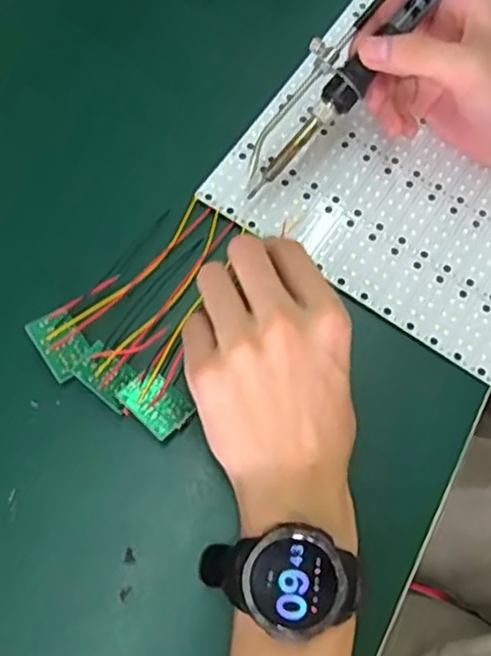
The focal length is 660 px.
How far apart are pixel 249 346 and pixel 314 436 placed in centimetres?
5.2

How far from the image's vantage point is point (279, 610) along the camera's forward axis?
281 mm

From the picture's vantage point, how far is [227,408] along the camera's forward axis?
0.302 meters

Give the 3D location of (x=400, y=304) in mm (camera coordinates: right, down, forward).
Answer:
(92, -13, 390)

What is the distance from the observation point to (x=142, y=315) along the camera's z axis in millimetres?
387

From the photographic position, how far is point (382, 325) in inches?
15.30

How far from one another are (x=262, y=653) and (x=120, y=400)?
0.145 metres

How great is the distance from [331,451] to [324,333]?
0.183 feet

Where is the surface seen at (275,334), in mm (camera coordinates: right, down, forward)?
(14, 4, 297)

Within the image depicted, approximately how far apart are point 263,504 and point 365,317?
0.136 m

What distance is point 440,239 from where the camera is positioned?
408 mm

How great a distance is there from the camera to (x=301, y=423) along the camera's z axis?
11.96 inches

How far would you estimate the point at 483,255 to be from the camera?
0.406m

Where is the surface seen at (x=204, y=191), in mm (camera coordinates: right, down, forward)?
(-24, -82, 409)

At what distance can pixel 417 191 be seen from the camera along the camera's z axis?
1.373ft

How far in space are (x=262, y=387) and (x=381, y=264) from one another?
13.9 cm

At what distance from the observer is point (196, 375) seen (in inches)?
11.83
